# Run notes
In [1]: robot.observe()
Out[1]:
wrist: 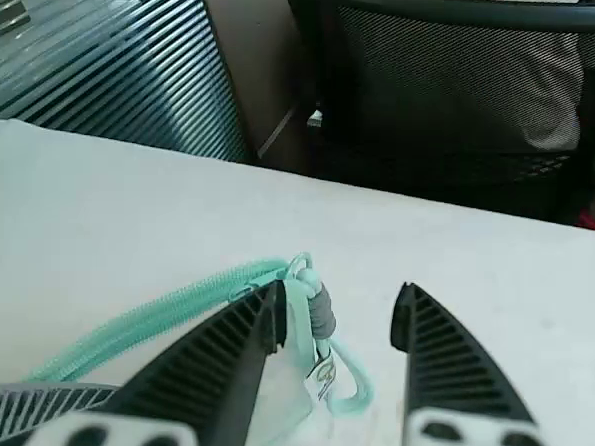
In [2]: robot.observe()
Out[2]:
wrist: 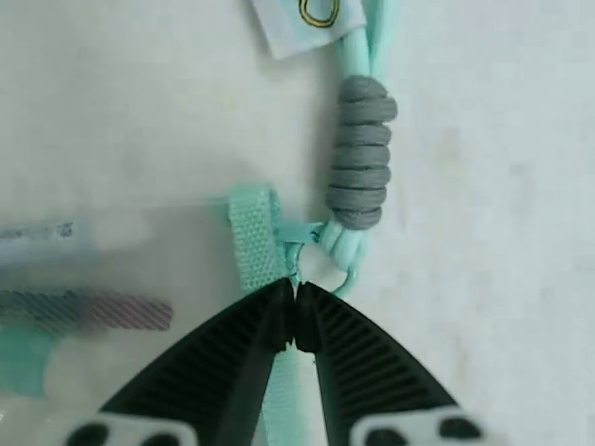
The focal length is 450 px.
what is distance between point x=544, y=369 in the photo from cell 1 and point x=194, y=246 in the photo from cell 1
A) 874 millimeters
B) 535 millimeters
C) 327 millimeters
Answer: C
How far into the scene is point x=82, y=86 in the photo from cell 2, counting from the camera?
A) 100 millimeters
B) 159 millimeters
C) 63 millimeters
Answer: B
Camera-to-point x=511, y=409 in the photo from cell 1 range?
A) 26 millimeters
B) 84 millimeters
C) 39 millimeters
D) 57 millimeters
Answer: B
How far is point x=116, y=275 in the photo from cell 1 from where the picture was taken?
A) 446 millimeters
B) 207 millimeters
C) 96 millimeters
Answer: A
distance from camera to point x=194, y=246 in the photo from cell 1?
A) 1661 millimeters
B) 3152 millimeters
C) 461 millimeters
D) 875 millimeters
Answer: C
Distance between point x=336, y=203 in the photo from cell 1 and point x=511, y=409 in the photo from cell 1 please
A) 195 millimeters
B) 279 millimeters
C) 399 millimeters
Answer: C
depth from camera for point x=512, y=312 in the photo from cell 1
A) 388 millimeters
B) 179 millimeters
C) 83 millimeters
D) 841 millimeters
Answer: A
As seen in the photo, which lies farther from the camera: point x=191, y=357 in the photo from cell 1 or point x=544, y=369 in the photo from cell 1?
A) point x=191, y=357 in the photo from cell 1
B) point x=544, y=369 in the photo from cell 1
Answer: B
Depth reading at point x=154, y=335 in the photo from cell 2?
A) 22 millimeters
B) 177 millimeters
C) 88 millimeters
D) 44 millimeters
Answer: B
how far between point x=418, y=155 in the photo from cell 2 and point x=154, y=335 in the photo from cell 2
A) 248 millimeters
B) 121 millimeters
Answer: B
